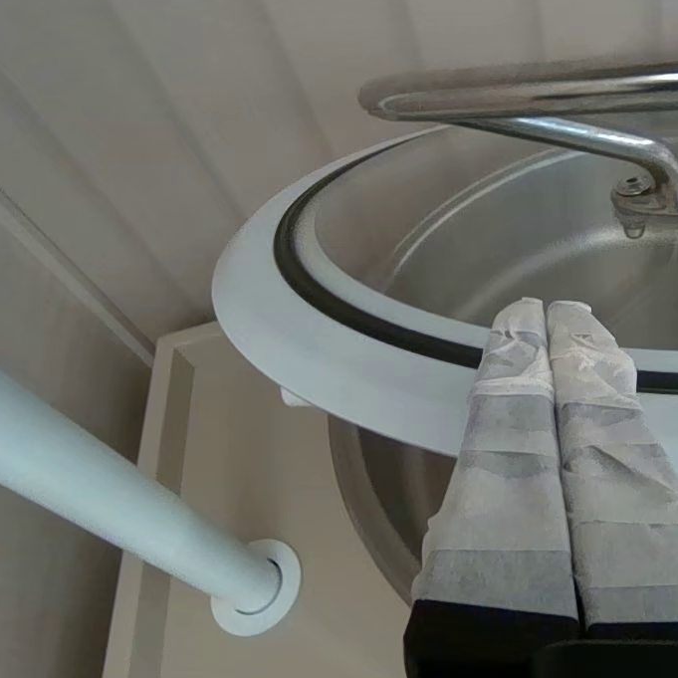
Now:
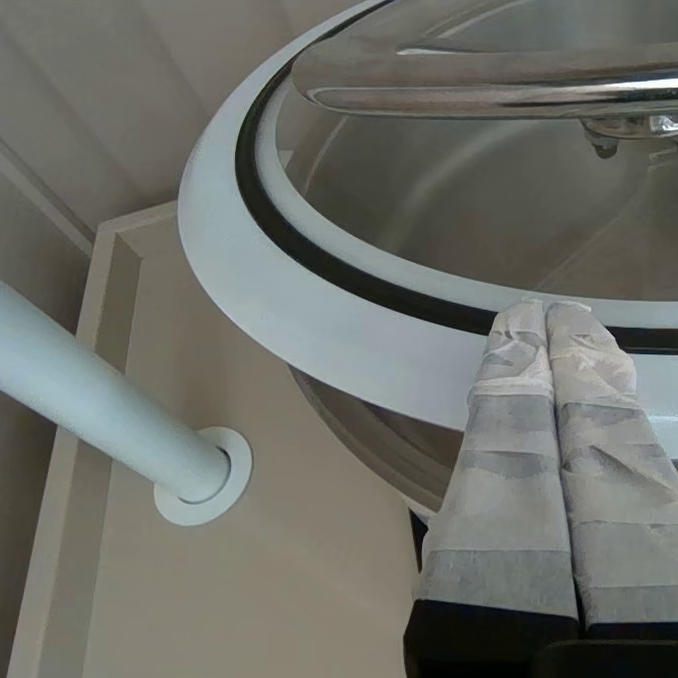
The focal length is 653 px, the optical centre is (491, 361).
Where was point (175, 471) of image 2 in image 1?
[230, 583]
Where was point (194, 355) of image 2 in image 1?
[245, 466]
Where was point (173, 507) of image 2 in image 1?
[230, 618]
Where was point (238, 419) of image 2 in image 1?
[287, 532]
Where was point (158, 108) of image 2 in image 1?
[218, 242]
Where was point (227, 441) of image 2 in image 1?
[277, 553]
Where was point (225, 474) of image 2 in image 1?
[277, 585]
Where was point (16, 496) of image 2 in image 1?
[85, 604]
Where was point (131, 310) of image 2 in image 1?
[186, 419]
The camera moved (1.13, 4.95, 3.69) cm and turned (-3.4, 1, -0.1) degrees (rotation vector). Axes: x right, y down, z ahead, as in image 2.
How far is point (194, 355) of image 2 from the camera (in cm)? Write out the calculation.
Same point in image 1: (245, 466)
Lens distortion: small
Corrected for the turn = (245, 466) rotated by (3.4, -1, 0.1) degrees = (234, 427)
Disparity in y = 427 - 355 = 72 px
Pixels from centre = 427 - 361 = 66 px
Depth = (focal length * move down - pixels from centre * move ahead) / disparity = (653 * 4.95 - 66 * 3.69) / 72 = (3232.35 - 243.54) / 72 = 2988.81 / 72 = 41.5 cm
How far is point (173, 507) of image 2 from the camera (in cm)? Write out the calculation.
Same point in image 1: (230, 618)
Lens distortion: small
Corrected for the turn = (230, 618) rotated by (3.4, -1, 0.1) degrees = (222, 575)
Disparity in y = 575 - 507 = 68 px
Pixels from centre = 575 - 361 = 214 px
Depth = (focal length * move down - pixels from centre * move ahead) / disparity = (653 * 4.95 - 214 * 3.69) / 68 = (3232.35 - 789.66) / 68 = 2442.69 / 68 = 35.9 cm
